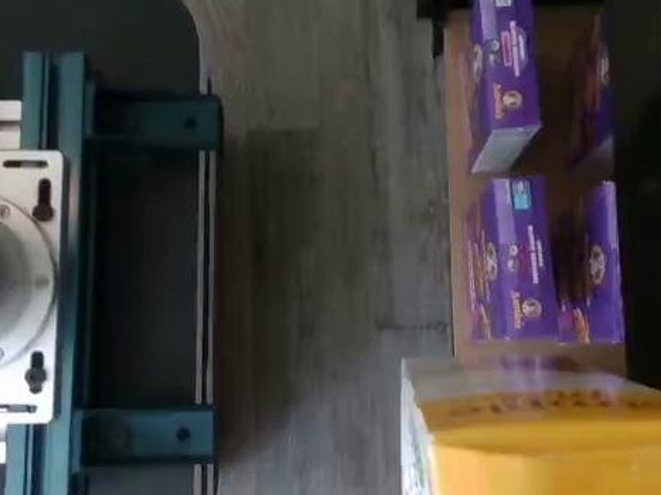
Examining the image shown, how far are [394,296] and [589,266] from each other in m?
0.281

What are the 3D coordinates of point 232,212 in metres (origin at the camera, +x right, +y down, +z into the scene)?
(-0.116, -0.041, 1.019)

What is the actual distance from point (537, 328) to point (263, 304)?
383 mm

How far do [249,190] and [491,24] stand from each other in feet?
1.258

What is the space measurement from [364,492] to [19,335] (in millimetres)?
502

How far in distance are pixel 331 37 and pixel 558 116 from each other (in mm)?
297

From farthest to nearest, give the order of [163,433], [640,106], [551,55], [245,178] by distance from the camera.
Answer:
[245,178], [551,55], [163,433], [640,106]

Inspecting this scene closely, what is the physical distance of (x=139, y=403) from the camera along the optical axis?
66.3 centimetres

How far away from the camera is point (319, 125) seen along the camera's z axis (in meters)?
1.034

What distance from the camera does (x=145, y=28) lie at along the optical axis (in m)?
0.701

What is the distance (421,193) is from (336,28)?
9.10 inches

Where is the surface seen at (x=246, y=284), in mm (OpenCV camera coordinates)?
(-98, 44, 1006)

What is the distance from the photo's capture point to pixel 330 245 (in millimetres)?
1011

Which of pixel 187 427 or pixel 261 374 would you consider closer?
pixel 187 427

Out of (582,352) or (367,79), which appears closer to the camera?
(582,352)

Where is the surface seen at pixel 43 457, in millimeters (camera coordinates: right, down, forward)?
(-198, 145, 602)

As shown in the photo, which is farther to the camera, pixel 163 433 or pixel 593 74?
pixel 593 74

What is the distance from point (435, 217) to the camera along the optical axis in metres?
1.015

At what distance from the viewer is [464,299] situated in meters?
0.932

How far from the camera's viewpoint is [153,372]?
666mm

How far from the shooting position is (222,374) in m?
0.992

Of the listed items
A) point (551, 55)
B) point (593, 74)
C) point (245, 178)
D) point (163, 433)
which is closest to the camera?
point (163, 433)

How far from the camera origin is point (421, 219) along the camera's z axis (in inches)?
39.94
